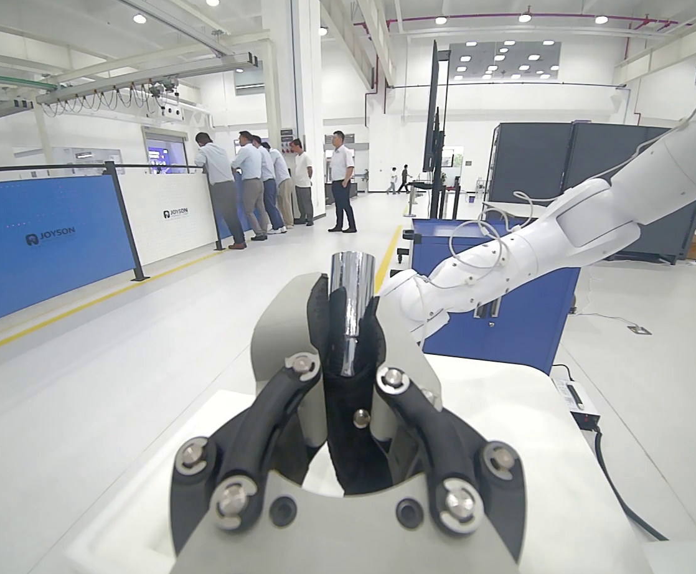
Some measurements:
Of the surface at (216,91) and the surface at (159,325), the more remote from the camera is the surface at (216,91).
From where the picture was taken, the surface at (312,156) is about 5.41 m away.
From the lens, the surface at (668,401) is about 1.36 m away.
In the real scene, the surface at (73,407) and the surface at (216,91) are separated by 6.84 m, point to point.
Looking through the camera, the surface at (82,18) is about 4.35 m away.
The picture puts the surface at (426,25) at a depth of 6.11 m.
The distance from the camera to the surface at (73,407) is 1.36 m.
